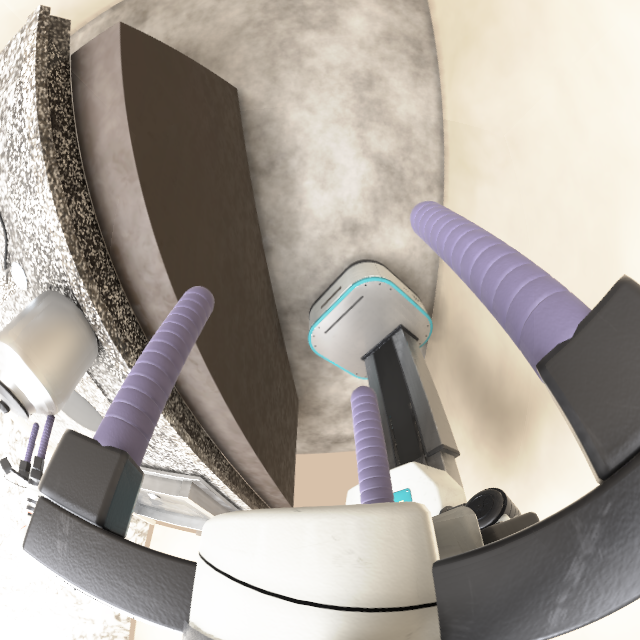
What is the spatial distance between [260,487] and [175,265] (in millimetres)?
1018

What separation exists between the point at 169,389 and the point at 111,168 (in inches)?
19.42

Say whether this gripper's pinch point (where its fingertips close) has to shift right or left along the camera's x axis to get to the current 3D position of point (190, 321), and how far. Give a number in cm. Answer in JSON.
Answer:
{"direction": "left", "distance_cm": 5.9}

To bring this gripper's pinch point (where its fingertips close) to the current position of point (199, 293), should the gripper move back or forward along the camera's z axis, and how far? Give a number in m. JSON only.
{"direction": "back", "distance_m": 0.020}

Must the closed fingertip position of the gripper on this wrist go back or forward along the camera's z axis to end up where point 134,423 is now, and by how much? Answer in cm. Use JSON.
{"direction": "back", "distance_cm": 7.8}

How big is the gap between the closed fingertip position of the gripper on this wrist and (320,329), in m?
1.068

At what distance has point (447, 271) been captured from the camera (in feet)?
3.946

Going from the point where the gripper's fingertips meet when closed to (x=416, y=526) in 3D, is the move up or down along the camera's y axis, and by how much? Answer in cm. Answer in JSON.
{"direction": "down", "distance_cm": 3.7}

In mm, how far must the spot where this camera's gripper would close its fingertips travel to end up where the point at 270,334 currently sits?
1142

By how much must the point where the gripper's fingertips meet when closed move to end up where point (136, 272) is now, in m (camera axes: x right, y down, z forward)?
(-0.367, -0.089, 0.308)

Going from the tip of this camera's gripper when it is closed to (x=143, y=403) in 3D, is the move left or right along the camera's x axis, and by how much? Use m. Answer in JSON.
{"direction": "left", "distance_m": 0.059}

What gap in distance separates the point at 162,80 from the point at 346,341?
1.176m

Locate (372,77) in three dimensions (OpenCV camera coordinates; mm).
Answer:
(217, -1000, 796)

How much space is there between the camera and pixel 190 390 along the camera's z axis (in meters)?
0.644

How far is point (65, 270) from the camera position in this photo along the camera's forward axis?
0.320 m

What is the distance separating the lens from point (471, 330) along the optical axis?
3.321ft

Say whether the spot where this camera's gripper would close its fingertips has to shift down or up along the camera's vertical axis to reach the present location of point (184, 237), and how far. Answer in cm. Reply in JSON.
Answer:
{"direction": "up", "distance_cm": 17.3}

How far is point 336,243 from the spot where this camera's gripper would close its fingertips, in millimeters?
1160

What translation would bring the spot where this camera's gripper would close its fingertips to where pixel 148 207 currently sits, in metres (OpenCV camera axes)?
(-0.305, -0.192, 0.244)

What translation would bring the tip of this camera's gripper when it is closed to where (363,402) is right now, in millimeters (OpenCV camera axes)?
(22, 55, 16)
